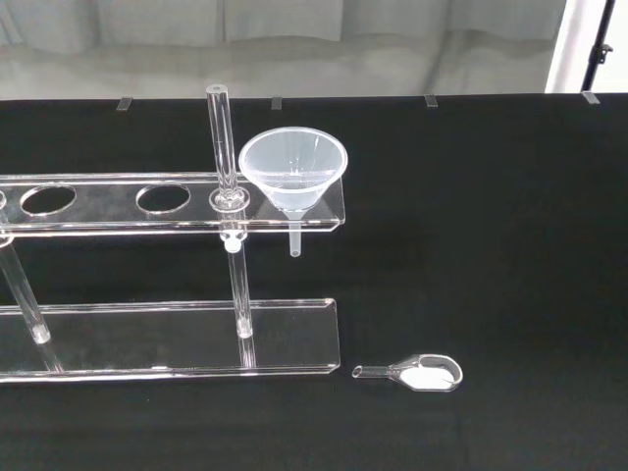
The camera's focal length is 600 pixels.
Question: Find the depth of the surface at x=255, y=323.
Answer: ~0.650 metres.

Question: Judging from the image, how far is the surface at x=609, y=372 from the surface at x=255, y=323?
Answer: ~0.365 metres.

Question: Compare the depth of the surface at x=609, y=372 and the surface at x=411, y=130; which is closer to the camera?
Answer: The surface at x=609, y=372.

Question: Which is nearer to us in this shot, the surface at x=90, y=296 or the surface at x=196, y=191?
Answer: The surface at x=196, y=191.

Question: How far does the surface at x=22, y=51 lie from the point of view of this shot?
Answer: ~1.180 metres.

